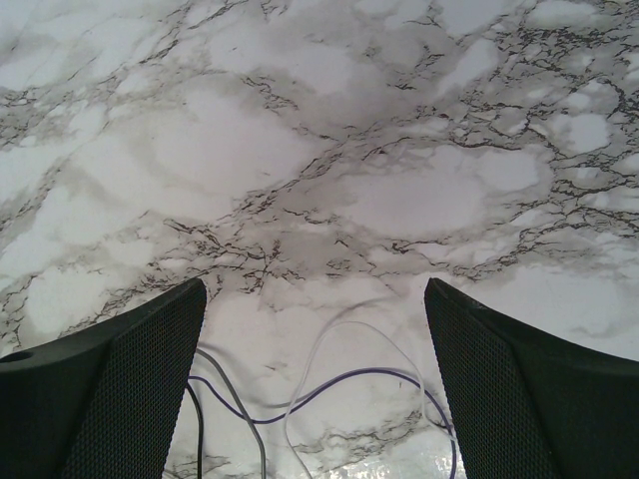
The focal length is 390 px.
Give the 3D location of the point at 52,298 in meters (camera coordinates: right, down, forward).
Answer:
(-0.185, 0.039, 0.267)

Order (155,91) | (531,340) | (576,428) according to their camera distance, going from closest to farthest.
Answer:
(576,428), (531,340), (155,91)

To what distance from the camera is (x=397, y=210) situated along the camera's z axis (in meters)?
0.23

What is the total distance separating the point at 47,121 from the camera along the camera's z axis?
0.888 feet

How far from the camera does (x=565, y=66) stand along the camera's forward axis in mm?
216

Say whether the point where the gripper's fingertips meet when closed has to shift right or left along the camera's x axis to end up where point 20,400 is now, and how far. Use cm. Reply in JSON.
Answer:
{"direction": "left", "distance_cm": 3.9}

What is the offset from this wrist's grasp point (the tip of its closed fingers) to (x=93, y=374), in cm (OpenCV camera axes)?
(-3.9, 0.8, -7.3)

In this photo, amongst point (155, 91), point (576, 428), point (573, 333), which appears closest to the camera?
point (576, 428)

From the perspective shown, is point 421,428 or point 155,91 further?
point 155,91

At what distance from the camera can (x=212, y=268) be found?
24.8cm

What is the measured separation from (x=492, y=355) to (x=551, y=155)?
170mm

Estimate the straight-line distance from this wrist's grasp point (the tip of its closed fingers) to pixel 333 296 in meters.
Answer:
0.09

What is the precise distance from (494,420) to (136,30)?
30.0 cm

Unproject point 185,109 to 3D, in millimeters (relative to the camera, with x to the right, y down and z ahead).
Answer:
(-89, -86, 254)

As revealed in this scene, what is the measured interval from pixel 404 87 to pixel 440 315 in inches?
6.02

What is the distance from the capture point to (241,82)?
248 mm

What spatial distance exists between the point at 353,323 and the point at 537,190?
0.421 feet

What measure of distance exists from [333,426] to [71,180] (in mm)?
238

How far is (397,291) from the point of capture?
229 mm

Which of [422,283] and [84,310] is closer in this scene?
[422,283]

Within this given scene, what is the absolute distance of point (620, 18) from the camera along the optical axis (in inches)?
8.37

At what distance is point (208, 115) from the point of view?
251 mm

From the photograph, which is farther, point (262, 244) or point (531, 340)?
point (262, 244)

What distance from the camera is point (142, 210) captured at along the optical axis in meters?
0.26

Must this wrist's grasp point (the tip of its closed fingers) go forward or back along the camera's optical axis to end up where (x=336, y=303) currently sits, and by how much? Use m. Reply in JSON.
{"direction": "forward", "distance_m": 0.085}

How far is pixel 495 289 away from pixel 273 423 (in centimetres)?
15.4

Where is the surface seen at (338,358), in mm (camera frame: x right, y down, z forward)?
(10, 70, 233)
